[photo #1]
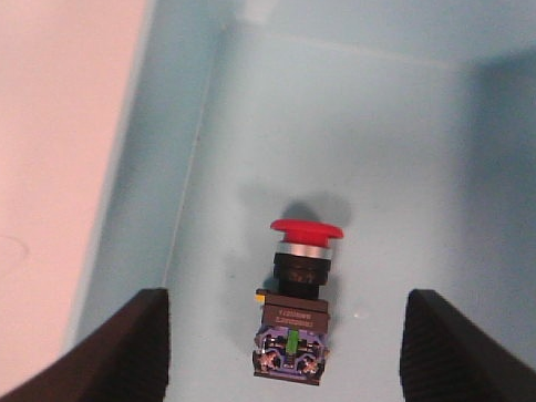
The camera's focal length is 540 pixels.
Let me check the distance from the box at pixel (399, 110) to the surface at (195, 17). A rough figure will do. Approximately 13cm.
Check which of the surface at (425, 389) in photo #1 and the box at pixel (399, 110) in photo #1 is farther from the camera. The box at pixel (399, 110) in photo #1.
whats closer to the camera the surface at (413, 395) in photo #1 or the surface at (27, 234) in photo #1 The surface at (413, 395) in photo #1.
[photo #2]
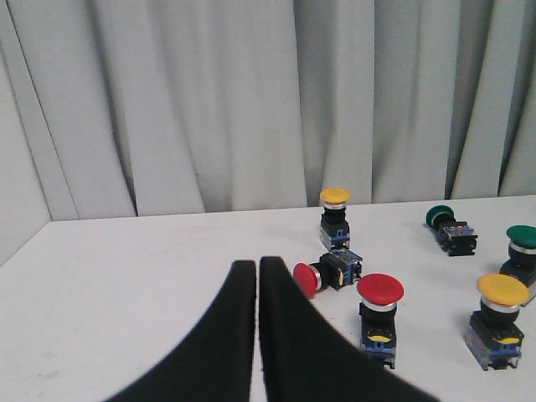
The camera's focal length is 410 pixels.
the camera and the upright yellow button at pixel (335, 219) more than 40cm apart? Yes.
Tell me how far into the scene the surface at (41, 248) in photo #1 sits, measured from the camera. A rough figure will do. Approximately 31cm.
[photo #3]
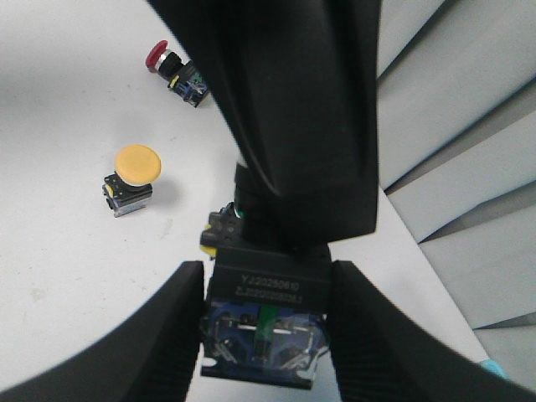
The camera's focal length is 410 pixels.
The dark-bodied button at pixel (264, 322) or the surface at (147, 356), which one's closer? The surface at (147, 356).
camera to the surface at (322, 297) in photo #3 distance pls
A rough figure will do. Approximately 11cm.
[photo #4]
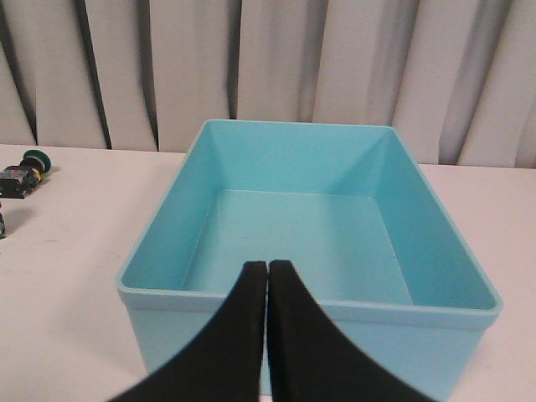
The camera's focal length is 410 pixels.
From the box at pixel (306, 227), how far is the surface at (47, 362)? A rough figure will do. Approximately 29cm.
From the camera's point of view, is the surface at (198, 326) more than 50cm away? No.
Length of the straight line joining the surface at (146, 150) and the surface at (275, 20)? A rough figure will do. Approximately 30cm.
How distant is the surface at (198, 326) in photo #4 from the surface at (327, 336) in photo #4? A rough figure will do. Approximately 21cm.
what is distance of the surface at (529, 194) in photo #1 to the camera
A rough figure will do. Approximately 31cm.
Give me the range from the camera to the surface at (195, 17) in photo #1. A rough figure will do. Approximately 27cm.
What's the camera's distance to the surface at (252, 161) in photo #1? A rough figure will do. Approximately 31cm.
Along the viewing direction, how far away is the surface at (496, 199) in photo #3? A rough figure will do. Approximately 46cm.
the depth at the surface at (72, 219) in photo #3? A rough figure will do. Approximately 38cm.
